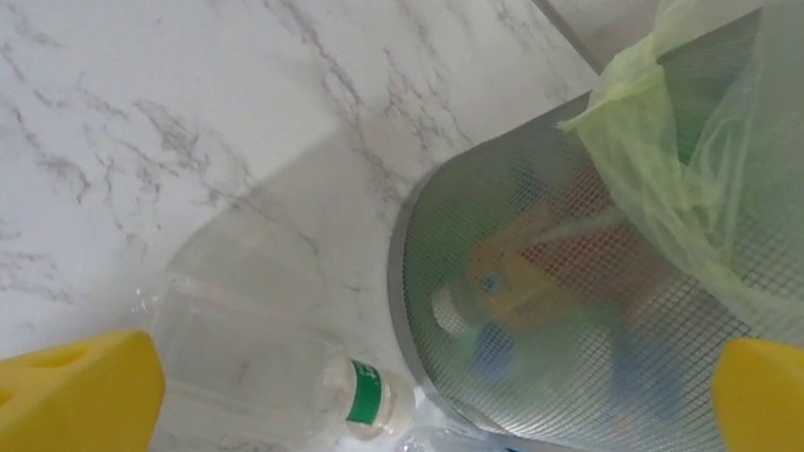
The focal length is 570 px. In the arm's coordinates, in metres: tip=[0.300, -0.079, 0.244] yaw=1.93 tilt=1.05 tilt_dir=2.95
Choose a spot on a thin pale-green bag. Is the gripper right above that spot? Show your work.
Thin pale-green bag: at (692, 134)
Going straight down, the gripper lands at: (100, 364)
Gap right in the image ≈ 0.142 m
Gap up in the image ≈ 0.088 m
Image right, in the arm's axes = (cos(yaw), sin(yaw)) = (cos(1.93), sin(1.93)) = (-0.352, 0.936)
Image up, in the arm's axes = (-sin(yaw), cos(yaw)) = (-0.936, -0.352)
Move = gap right × image right + gap up × image up = 0.142 × (-0.352, 0.936) + 0.088 × (-0.936, -0.352) = (-0.132, 0.102) m
Goal = tip + move = (0.300, -0.079) + (-0.132, 0.102) = (0.168, 0.023) m
Distance to move = √((-0.132)² + 0.102²) = 0.167 m
Lined up (within 0.02 m)? 0.167 ≥ 0.02, so no
